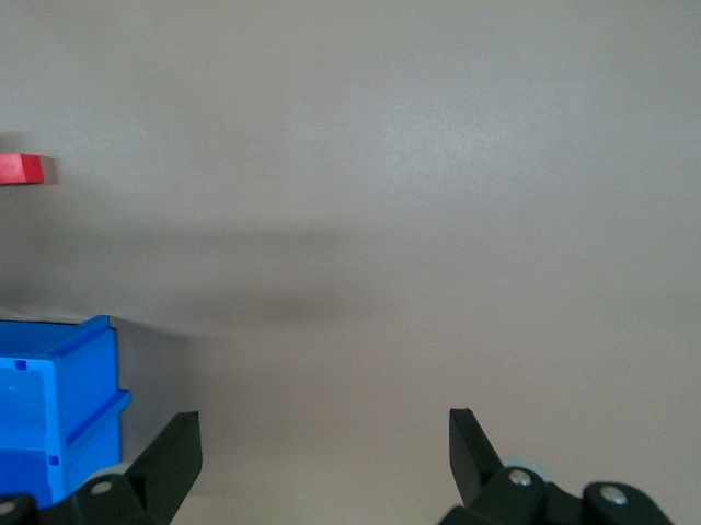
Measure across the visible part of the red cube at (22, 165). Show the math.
True size ≈ 3.7 cm
Edges: (22, 153), (22, 183)
Size in the image = 183 - 153 = 30 px
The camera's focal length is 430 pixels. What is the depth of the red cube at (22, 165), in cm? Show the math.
Distance = focal length · true size / size in the image = 430 · 3.7 / 30 = 53.0 cm
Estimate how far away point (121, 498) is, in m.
0.099
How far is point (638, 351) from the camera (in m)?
0.584
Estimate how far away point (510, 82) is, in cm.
52.1
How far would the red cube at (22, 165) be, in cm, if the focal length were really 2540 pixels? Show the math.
Distance = focal length · true size / size in the image = 2540 · 3.7 / 30 = 313.3 cm
